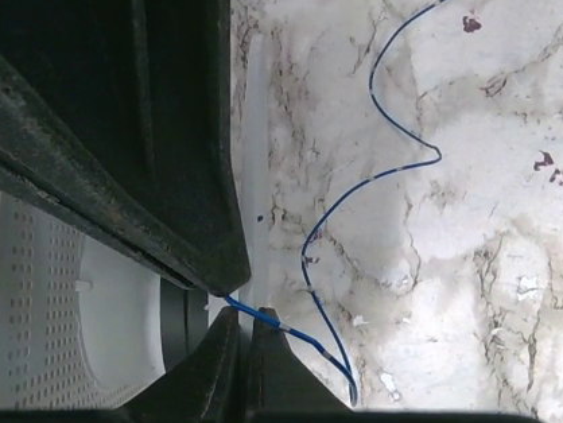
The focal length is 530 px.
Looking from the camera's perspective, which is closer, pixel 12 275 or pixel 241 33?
pixel 12 275

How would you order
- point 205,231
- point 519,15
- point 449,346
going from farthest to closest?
point 449,346, point 519,15, point 205,231

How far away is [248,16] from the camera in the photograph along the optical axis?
30.6 cm

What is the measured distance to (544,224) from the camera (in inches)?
11.03

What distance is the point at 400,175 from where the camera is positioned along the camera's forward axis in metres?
0.296

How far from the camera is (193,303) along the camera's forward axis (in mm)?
182

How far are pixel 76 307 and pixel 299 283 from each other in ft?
0.546

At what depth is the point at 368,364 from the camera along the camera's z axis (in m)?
0.316

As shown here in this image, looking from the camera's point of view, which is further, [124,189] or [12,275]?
[12,275]

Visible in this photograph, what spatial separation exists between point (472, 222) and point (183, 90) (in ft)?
0.723

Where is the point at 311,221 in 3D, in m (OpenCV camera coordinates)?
(0.018, 0.006, 0.313)

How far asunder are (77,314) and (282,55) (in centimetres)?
19.0

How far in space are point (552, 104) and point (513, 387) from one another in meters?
0.156

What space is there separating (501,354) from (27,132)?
0.288 meters

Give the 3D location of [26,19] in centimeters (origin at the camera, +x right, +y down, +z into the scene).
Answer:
(-3.6, -2.7, 7.6)

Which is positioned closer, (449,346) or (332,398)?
(332,398)

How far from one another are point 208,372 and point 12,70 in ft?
0.190

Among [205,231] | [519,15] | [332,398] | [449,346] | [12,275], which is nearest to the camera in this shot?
[332,398]

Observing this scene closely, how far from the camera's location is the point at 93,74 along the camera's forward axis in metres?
0.088

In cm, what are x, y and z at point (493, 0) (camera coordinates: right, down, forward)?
(10.6, -10.5, 27.3)

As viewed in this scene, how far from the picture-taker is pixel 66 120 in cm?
7.9

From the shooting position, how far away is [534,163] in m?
0.278

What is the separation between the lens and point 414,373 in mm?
309
